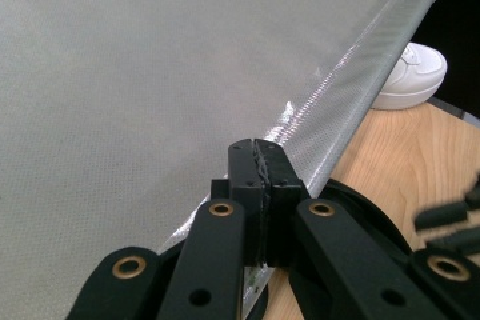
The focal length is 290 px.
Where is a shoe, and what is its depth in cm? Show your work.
Pixel: (415, 79)
Edge pixels: (398, 108), (432, 49)
Size in the image = √((432 − 398)² + (108 − 49)²) = 68 px
Physical size ≈ 10.4 cm
Depth = focal length × physical size / size in the image = 290 × 10.4 / 68 = 44.4 cm
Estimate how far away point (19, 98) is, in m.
0.12
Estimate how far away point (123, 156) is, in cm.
11.7
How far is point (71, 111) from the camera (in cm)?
12.5
